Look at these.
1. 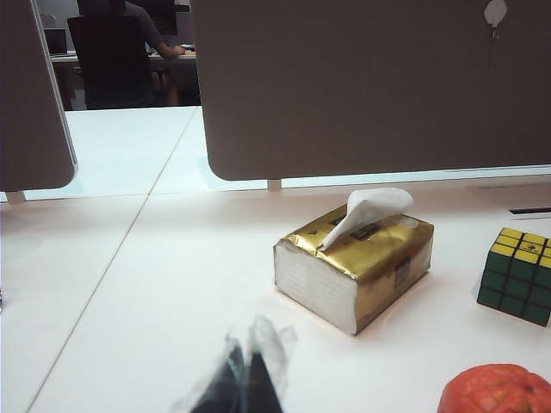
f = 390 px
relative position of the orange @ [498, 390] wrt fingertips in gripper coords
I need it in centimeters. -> 12.0 cm right / 10.2 cm down / 6.8 cm forward.
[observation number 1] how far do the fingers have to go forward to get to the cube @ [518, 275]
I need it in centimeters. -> 20.6 cm.
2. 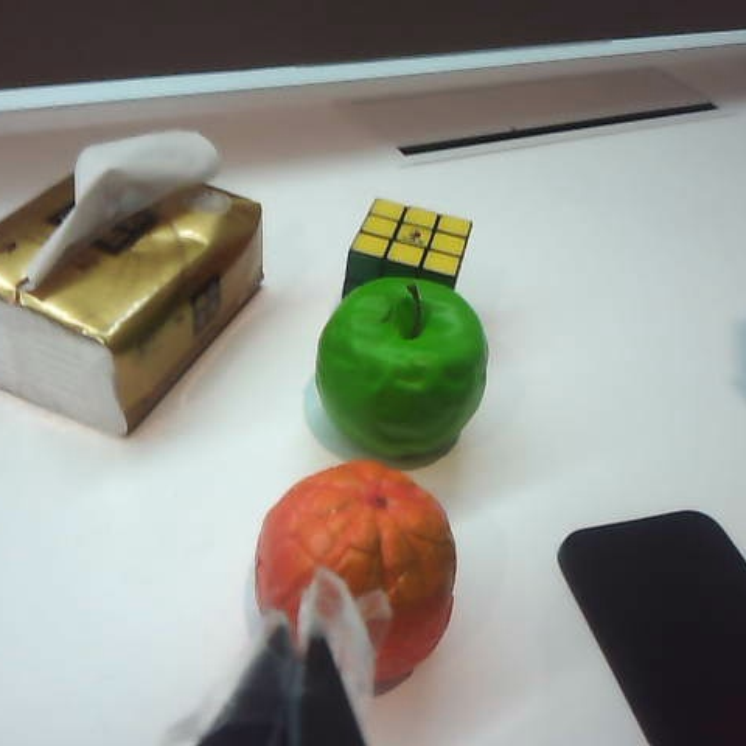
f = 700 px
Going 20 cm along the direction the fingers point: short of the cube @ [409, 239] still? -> Yep.
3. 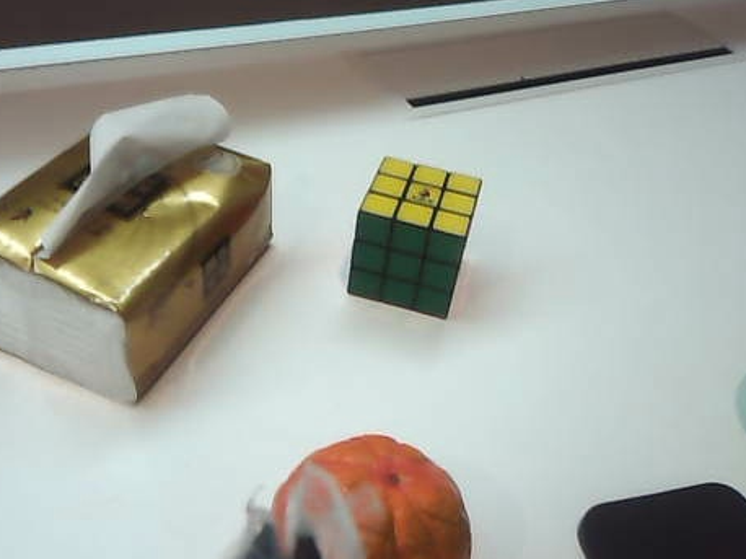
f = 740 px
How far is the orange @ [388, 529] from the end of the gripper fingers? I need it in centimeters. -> 14.3 cm.
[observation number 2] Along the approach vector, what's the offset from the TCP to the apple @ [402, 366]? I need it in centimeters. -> 19.0 cm.
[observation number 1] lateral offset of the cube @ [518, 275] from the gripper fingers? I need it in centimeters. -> 21.1 cm right.
